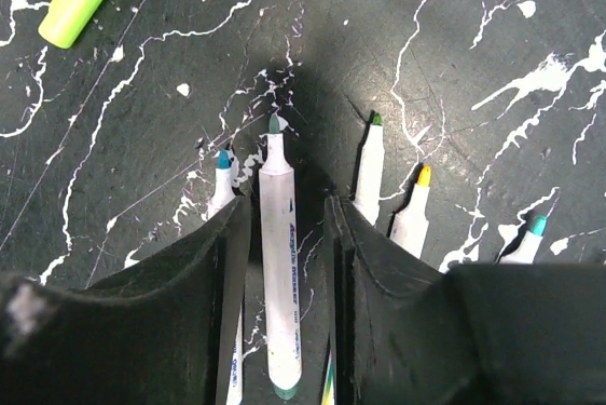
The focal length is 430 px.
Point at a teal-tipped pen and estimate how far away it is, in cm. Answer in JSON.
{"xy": [525, 243], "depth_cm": 15.7}
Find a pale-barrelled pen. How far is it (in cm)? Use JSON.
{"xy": [279, 270], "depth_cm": 16.1}
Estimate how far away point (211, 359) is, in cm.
8.8
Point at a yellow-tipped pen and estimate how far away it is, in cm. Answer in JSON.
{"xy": [415, 205], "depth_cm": 15.5}
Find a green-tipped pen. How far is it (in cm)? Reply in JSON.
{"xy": [370, 167], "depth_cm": 15.3}
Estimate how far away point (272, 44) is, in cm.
15.2
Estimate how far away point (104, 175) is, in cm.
16.2
